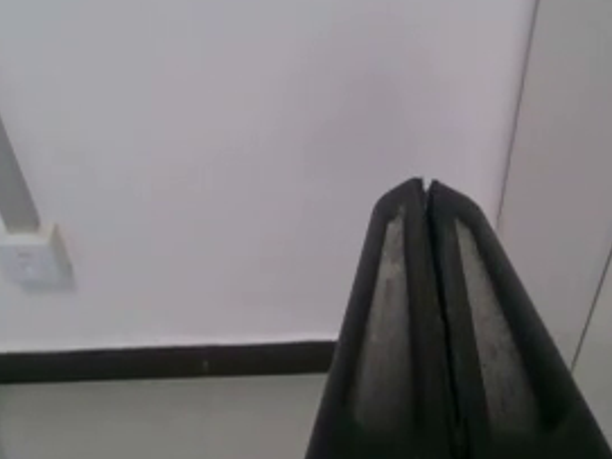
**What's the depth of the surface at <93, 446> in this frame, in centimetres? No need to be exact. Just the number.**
96

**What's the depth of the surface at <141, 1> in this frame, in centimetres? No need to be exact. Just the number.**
68

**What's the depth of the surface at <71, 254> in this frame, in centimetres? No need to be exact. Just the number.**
87

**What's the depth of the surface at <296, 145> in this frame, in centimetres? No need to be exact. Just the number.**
78

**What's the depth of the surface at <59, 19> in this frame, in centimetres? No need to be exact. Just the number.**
69

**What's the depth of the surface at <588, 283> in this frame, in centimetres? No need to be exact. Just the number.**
57

